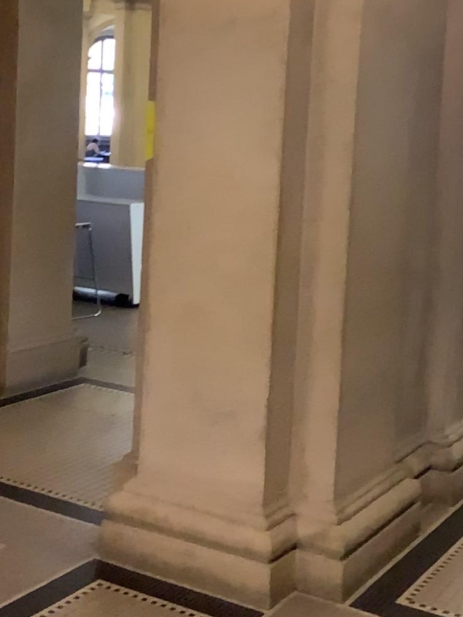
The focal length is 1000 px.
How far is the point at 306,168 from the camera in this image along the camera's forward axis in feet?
11.2

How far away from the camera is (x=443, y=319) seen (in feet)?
14.3

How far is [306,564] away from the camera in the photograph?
351 centimetres

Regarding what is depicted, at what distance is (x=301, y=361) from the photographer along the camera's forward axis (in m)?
3.47

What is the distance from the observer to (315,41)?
3.35 m

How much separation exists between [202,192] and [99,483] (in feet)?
5.06

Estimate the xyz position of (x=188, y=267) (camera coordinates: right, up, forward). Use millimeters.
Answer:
(-151, 145, 3548)

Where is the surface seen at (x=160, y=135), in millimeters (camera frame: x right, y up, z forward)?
(-255, 612, 3537)

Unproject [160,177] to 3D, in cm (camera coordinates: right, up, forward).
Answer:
(-25, 46, 357)

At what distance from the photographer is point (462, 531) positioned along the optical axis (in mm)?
4115

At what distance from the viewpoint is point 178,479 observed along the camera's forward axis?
12.0ft

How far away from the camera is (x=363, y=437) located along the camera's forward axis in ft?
12.5

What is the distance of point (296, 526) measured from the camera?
352cm

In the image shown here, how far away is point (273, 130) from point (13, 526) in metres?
1.84
